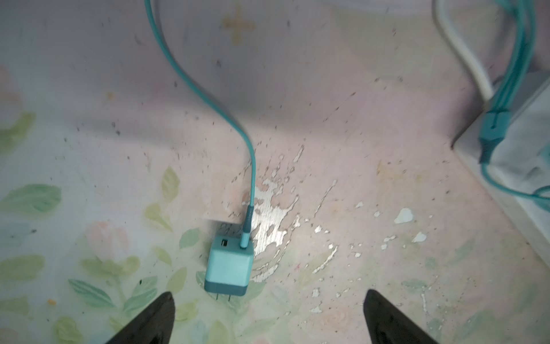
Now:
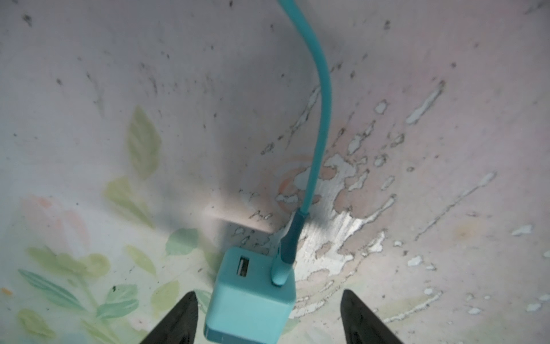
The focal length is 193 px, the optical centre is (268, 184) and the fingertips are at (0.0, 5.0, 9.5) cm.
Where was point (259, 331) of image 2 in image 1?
[236, 278]
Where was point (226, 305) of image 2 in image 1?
[216, 263]
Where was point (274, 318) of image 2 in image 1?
[243, 267]
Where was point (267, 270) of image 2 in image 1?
[237, 242]
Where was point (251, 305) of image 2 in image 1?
[230, 260]
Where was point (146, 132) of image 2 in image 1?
[172, 177]
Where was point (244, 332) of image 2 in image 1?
[228, 279]
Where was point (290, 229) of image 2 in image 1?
[246, 214]
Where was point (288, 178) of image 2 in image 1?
[246, 192]
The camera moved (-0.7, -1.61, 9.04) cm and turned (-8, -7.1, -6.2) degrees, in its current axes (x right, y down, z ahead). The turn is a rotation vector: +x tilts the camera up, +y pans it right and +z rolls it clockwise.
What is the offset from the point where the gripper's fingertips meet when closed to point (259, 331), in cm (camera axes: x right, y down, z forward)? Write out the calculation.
In image 1: (236, 278)
Lens distortion: small
With the camera's turn undone = (236, 278) rotated by (8, 7.1, 6.2) degrees = (253, 243)
Disparity in y = 243 - 331 = -88 px
Pixels from centre = 243 - 184 = 59 px
Depth = (focal length × move down - pixels from centre × move ahead) / disparity = (193 × (-1.61) - 59 × 9.04) / (-88) = (-310.73 - 533.36) / (-88) = -844.09 / (-88) = 9.6 cm
Right of the camera ≈ -0.5 cm
Down from the camera ≈ 6.8 cm
Offset = (right, down, depth) - fingertips = (-0.5, 6.8, 9.6) - (0.0, 5.0, 9.5) = (-0.5, 1.8, 0.1) cm
Is that point where the fingertips would close? maybe
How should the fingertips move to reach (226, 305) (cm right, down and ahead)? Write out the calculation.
In image 1: (216, 263)
Lens distortion: small
With the camera's turn undone = (216, 263) rotated by (8, 7.1, 6.2) degrees = (236, 227)
Disparity in y = 227 - 305 = -78 px
Pixels from centre = 227 - 184 = 43 px
Depth = (focal length × move down - pixels from centre × move ahead) / disparity = (193 × (-1.61) - 43 × 9.04) / (-78) = (-310.73 - 388.72) / (-78) = -699.45 / (-78) = 9.0 cm
Right of the camera ≈ -2.0 cm
Down from the camera ≈ 5.3 cm
Offset = (right, down, depth) - fingertips = (-2.0, 5.3, 9.0) - (0.0, 5.0, 9.5) = (-2.0, 0.3, -0.5) cm
Is that point where the fingertips would close? yes
